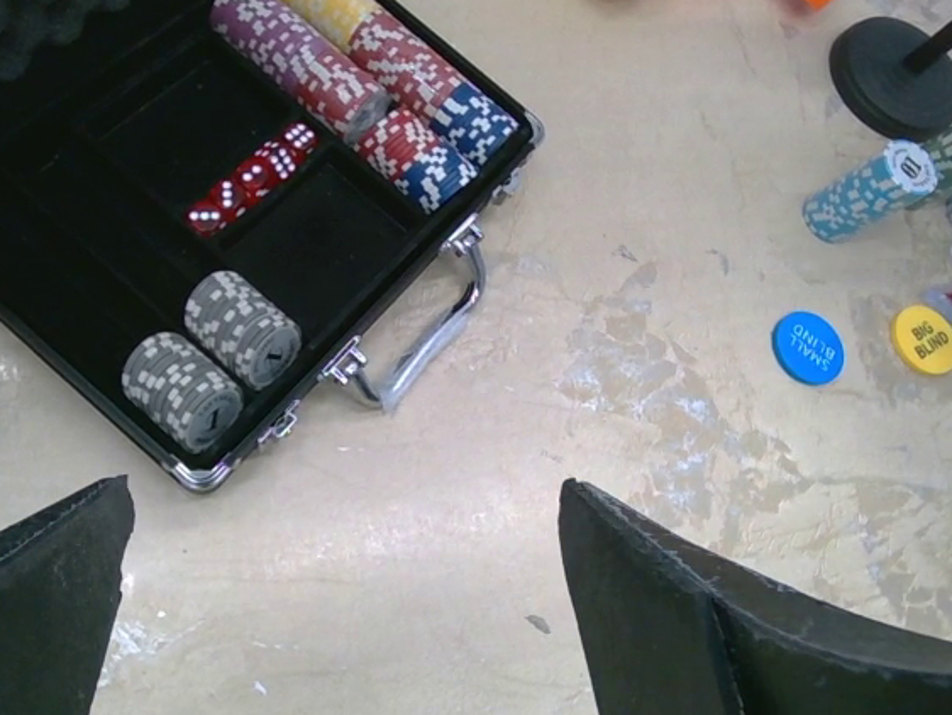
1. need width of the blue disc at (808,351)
5.0 centimetres
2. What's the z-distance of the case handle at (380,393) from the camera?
39.1 centimetres
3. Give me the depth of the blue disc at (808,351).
46.9 centimetres
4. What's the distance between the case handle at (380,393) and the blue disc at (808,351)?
29.0 centimetres
